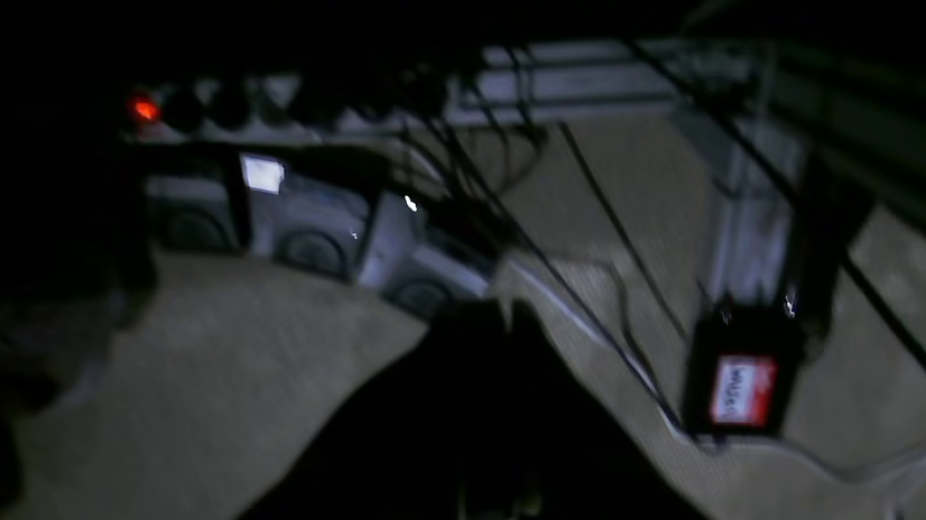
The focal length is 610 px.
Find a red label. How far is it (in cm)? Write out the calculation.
Pixel: (744, 383)
Endpoints: (713, 385), (772, 397)
Size in pixels = √((772 - 713)² + (397 - 385)²) = 60 px
Physical size ≈ 5.9 cm
Distance = focal length · physical size / size in pixels = 610 · 5.9 / 60 = 60.0 cm
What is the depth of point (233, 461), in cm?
88.2
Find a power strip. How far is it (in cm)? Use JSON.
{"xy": [286, 115], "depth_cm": 49.5}
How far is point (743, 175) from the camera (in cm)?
52.3
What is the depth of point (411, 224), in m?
0.62
